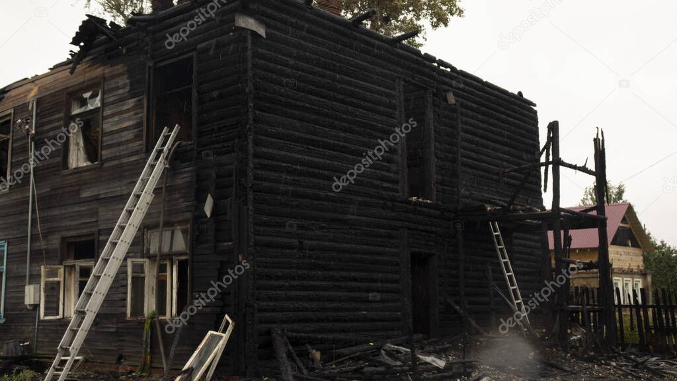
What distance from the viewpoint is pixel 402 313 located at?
15.4m

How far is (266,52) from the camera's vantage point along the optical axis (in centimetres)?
1336

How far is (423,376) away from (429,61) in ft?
29.6

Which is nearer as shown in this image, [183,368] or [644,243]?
[183,368]

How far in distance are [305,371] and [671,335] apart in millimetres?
10926

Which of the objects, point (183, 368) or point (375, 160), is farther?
point (375, 160)

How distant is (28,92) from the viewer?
59.4ft

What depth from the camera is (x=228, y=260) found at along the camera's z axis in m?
12.5

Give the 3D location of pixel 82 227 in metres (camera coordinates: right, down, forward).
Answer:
(-6.04, 0.87, 15.48)

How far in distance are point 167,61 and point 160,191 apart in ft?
9.55

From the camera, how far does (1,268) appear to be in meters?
17.7

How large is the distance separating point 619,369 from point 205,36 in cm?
1158

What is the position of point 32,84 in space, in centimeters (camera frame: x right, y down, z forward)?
(-839, -291, 1802)

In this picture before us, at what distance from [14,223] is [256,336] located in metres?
9.21

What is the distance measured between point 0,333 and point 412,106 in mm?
12458

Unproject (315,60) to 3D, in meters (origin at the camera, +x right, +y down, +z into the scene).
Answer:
(-0.52, -2.86, 14.46)

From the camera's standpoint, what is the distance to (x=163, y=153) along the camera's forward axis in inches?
523

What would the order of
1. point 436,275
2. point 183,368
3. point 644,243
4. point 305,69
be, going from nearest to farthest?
point 183,368, point 305,69, point 436,275, point 644,243

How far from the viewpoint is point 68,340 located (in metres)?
11.5

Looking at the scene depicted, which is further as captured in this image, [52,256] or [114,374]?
[52,256]

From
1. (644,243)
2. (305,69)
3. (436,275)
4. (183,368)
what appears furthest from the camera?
(644,243)

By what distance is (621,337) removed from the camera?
692 inches

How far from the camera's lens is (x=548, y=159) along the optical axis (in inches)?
637
